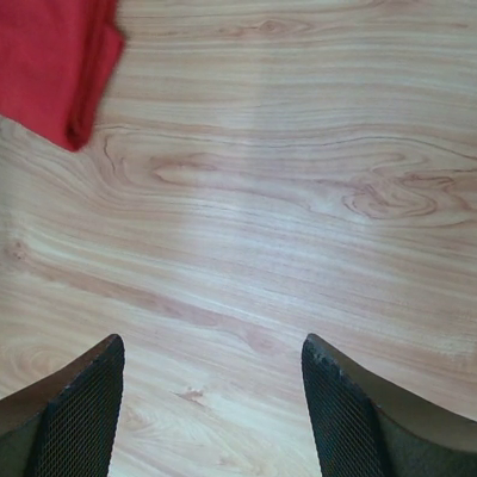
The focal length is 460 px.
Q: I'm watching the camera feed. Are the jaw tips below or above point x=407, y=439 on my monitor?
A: above
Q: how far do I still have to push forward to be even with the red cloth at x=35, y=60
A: 9.1 inches
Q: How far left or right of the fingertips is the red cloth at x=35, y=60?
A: 4.8 inches to the left
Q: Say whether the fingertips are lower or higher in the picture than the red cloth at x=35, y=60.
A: lower
